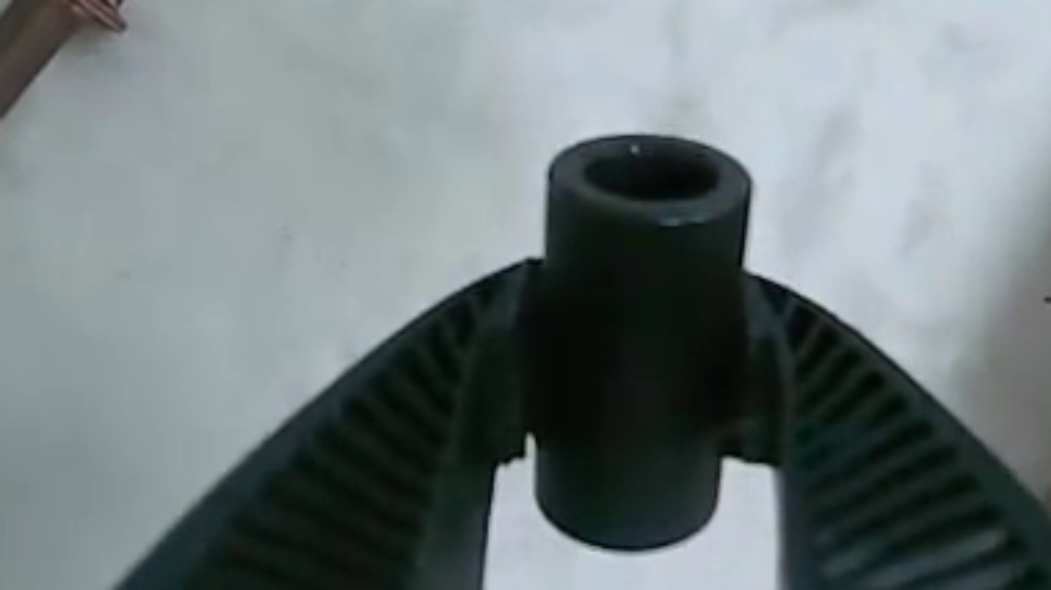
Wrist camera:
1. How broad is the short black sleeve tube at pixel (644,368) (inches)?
0.9
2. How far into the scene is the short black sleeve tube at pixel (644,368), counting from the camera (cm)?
11.9
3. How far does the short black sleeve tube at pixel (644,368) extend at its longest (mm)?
42
